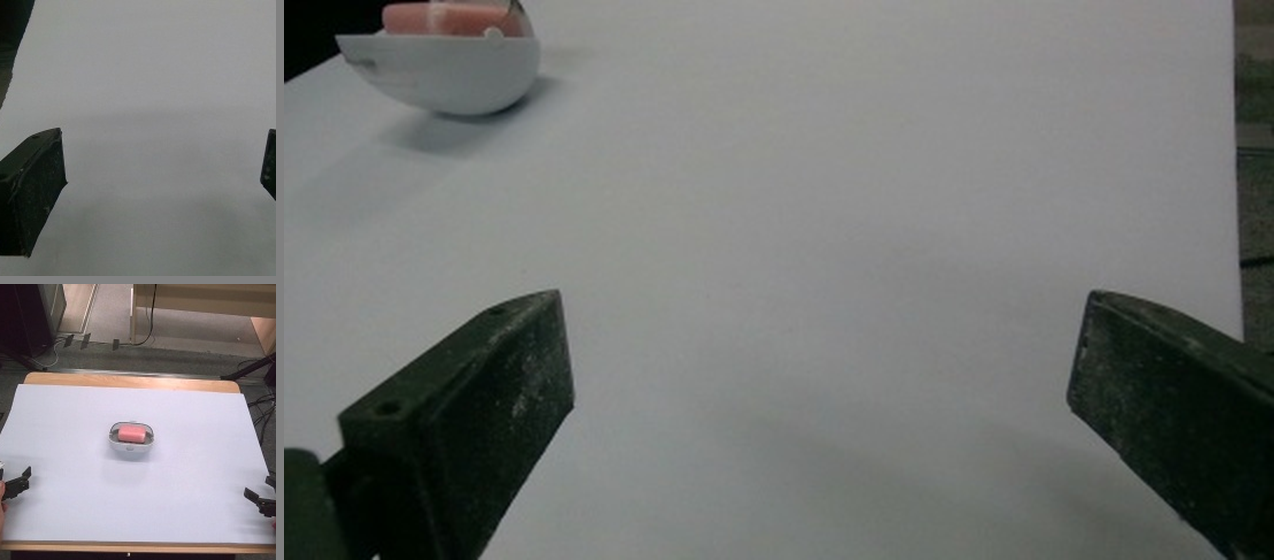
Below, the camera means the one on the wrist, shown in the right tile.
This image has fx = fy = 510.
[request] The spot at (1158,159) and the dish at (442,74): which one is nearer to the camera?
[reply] spot at (1158,159)
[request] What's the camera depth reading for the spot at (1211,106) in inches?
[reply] 6.7
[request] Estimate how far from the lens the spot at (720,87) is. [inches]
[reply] 10.6
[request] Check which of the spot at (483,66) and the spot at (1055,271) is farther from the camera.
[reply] spot at (483,66)
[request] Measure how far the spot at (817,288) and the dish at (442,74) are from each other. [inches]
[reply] 10.6
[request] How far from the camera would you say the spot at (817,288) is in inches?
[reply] 6.3
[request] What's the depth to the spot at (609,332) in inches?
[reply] 6.7
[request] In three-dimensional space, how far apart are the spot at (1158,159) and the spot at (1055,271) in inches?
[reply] 2.3
